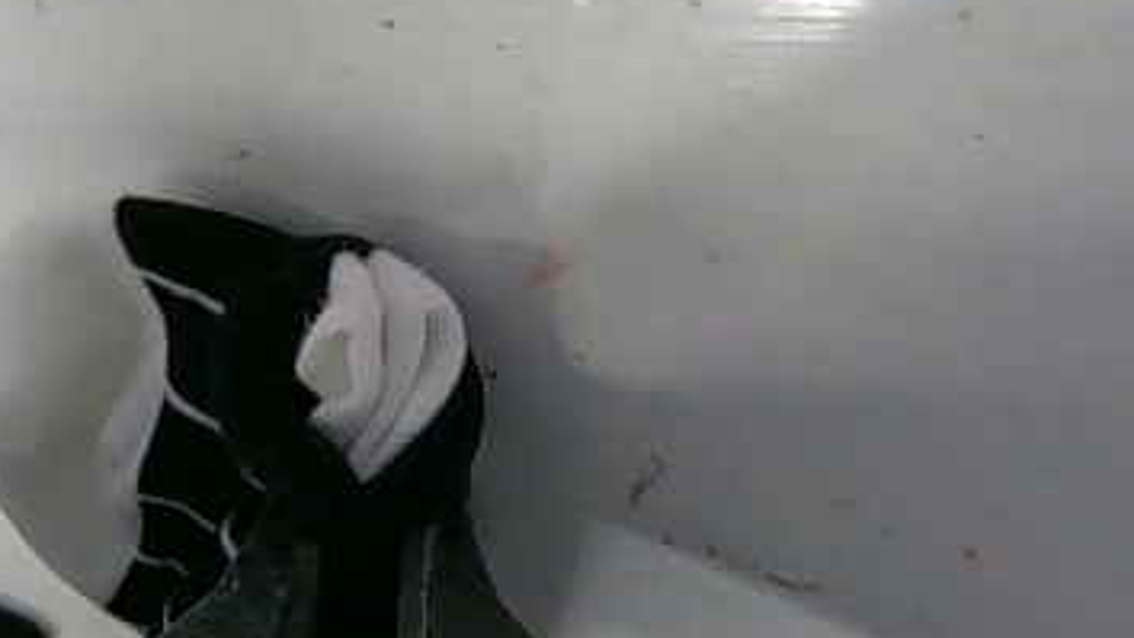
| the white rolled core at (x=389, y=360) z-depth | 13.8 cm |
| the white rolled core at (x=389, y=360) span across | 1.7 cm |
